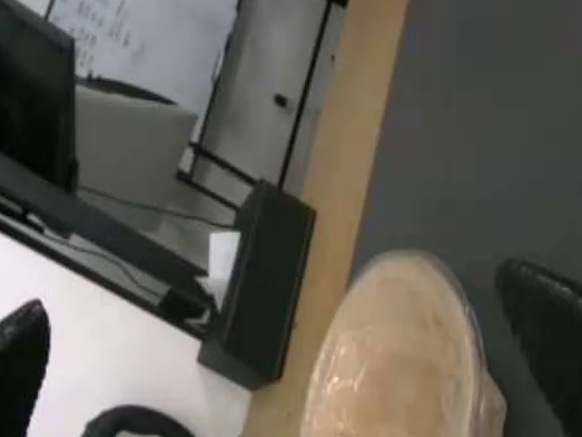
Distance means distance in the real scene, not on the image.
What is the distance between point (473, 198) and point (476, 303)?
0.235ft

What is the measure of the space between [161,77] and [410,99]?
2.32 meters

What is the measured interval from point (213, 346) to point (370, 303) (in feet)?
1.16

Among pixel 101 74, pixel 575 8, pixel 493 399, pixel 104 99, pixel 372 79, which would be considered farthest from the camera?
pixel 101 74

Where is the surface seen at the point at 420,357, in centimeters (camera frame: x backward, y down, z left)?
(-37.4, 7.1, -8.6)

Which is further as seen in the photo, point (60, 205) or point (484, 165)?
point (60, 205)

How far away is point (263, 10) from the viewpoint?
10.249ft

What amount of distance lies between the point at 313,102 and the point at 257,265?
8.307ft

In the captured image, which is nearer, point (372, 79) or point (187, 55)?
point (372, 79)

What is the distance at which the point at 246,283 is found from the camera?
705mm

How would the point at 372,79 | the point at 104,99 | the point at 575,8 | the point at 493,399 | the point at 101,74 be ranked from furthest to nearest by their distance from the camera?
1. the point at 101,74
2. the point at 104,99
3. the point at 372,79
4. the point at 575,8
5. the point at 493,399

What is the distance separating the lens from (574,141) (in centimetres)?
34.5

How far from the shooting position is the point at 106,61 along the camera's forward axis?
2.63 meters

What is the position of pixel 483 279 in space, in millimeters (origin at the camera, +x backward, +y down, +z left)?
(-380, 31, -129)

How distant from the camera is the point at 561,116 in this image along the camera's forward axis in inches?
14.32

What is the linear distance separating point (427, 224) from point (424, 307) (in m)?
0.14

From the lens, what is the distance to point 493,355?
350mm

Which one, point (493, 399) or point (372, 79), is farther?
point (372, 79)

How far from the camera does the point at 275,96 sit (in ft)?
10.21

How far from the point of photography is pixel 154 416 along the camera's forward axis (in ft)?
2.19

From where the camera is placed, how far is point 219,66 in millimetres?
2849

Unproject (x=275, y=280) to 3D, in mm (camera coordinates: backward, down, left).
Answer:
(-723, 63, 22)

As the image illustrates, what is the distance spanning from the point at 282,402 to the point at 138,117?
135.2cm
